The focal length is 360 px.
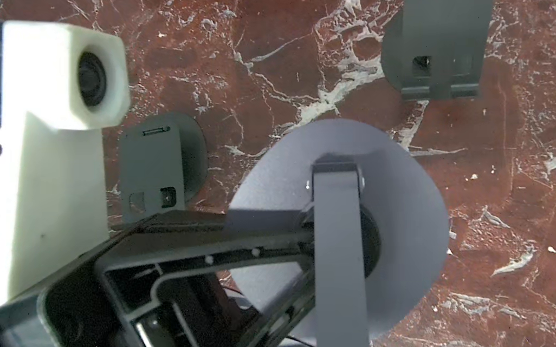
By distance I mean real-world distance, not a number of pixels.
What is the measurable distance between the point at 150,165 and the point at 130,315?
0.223 m

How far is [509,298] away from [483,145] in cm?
11.2

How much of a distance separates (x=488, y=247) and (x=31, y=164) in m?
0.276

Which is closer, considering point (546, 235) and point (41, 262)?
point (41, 262)

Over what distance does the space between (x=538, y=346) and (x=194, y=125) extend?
0.326m

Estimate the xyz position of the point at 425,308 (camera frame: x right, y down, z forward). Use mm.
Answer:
(114, 97, 267)

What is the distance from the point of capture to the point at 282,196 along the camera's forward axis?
0.460 ft

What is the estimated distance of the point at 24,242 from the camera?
134mm

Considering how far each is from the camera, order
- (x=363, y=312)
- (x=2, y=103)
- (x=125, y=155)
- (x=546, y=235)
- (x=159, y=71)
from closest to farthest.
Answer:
(x=363, y=312) < (x=2, y=103) < (x=546, y=235) < (x=125, y=155) < (x=159, y=71)

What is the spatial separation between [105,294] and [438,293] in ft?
0.755

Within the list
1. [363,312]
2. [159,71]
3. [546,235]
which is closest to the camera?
[363,312]

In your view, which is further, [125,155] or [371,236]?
[125,155]

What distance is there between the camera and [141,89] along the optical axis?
0.375 m

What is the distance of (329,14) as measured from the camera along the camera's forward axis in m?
0.329

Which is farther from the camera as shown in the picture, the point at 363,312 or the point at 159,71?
the point at 159,71

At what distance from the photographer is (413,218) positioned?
0.455ft

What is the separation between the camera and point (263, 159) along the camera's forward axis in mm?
141

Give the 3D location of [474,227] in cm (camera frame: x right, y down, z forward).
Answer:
(15.4, 3.9, 26.4)

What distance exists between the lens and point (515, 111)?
10.50 inches

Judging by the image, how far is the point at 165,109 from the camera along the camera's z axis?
1.193 feet

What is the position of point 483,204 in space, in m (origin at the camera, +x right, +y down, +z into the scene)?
(0.162, 0.023, 0.264)

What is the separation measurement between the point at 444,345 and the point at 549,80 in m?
0.214

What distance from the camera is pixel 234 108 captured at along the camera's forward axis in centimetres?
34.2
